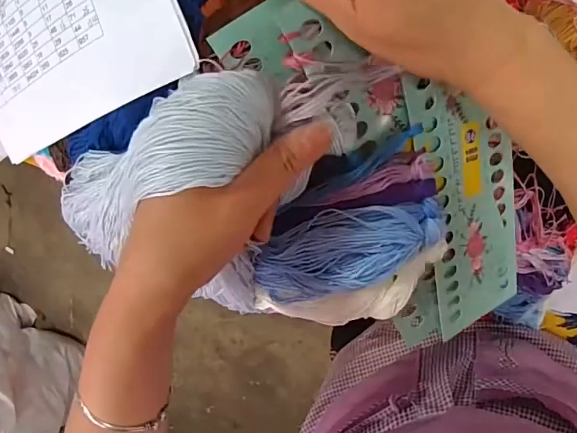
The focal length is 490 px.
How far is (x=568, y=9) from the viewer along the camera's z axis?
0.325 m

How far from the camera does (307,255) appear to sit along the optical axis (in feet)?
0.969

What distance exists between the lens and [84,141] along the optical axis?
1.062 ft

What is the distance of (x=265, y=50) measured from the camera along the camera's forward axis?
28.2 cm

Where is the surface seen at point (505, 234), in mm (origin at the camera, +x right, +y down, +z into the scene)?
(159, 12, 333)

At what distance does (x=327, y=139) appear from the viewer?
24.8 cm

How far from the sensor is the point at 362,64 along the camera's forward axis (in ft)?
0.831

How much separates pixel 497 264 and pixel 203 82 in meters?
0.244

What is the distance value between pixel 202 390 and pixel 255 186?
54.58 inches

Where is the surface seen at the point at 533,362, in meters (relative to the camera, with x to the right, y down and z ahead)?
(0.266, 0.157, 0.464)

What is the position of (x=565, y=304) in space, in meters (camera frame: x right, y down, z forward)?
(0.359, 0.111, 0.553)

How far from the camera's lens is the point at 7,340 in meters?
1.361

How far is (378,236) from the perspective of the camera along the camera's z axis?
0.282 m

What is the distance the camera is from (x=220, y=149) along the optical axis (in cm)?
22.3

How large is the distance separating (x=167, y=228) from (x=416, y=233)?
0.483ft
